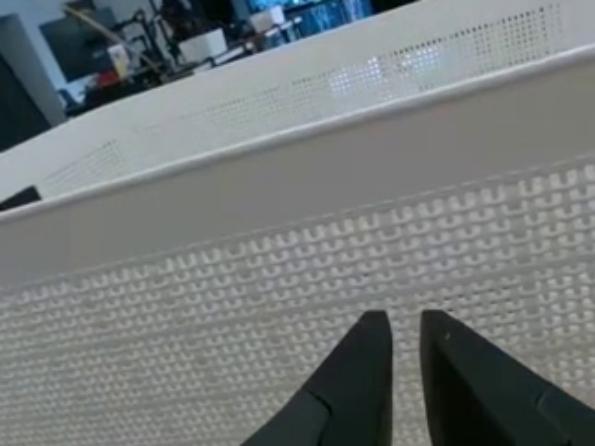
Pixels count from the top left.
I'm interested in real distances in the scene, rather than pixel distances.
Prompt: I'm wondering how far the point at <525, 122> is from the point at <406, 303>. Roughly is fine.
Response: 60 mm

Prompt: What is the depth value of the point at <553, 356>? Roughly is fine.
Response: 164 mm

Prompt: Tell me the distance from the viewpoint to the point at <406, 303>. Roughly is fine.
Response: 166 mm

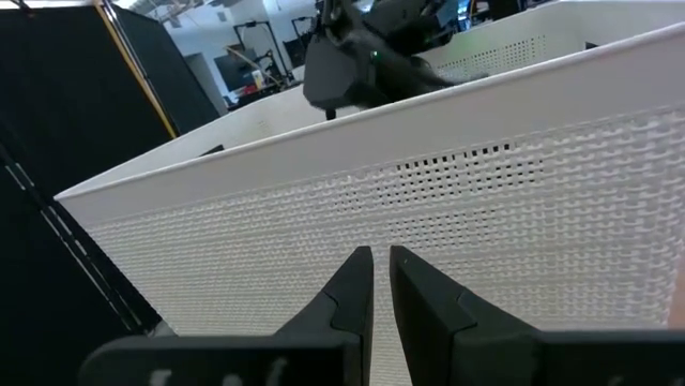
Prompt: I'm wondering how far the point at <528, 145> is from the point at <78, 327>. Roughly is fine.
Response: 2270 mm

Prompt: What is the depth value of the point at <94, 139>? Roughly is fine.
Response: 1773 mm

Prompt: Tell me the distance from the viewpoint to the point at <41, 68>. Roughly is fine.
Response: 1655 mm

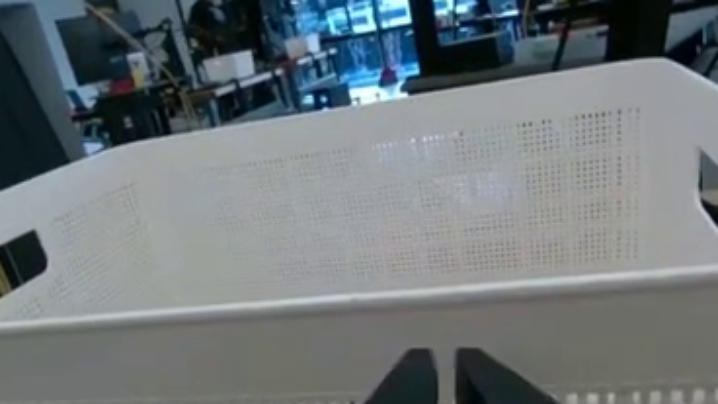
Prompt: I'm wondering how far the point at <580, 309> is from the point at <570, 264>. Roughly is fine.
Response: 278 mm

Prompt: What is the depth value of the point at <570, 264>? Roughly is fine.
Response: 380 mm

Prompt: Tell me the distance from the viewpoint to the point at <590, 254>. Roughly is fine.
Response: 375 mm

